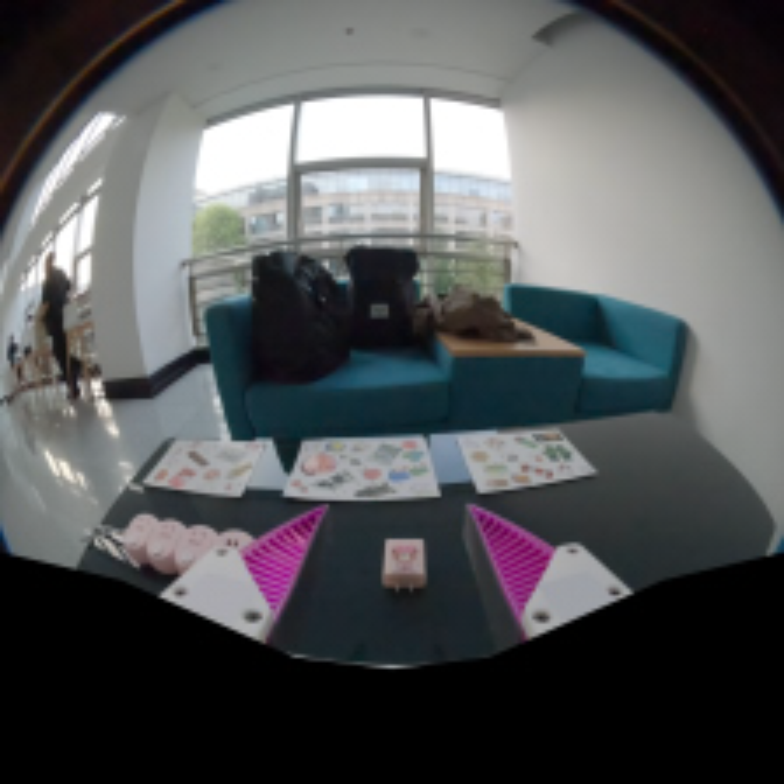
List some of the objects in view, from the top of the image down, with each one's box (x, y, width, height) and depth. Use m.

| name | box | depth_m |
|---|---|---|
| black backpack | [346, 245, 74, 101] | 1.159 |
| black backpack | [252, 252, 98, 130] | 0.787 |
| teal sofa | [206, 284, 480, 157] | 1.110 |
| brown jacket | [413, 287, 119, 56] | 0.902 |
| sticker sheet | [458, 430, 137, 64] | 0.449 |
| sticker sheet | [284, 438, 157, 62] | 0.448 |
| sticker sheet | [144, 441, 126, 56] | 0.425 |
| pink charger | [147, 518, 39, 56] | 0.233 |
| pink charger | [175, 525, 45, 49] | 0.254 |

